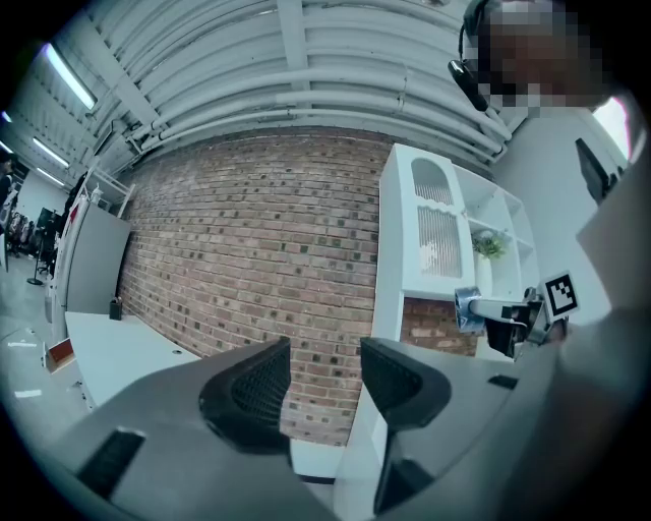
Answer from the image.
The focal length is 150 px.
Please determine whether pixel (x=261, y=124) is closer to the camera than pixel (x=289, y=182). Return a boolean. false
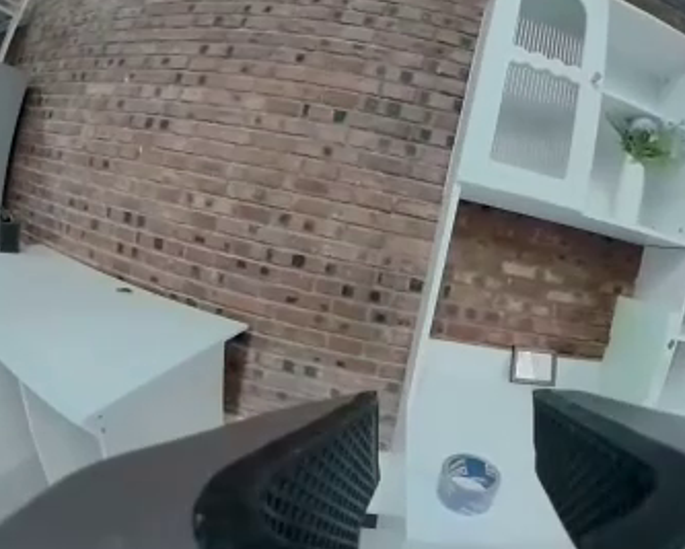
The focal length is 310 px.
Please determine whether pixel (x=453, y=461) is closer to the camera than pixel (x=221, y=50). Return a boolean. true
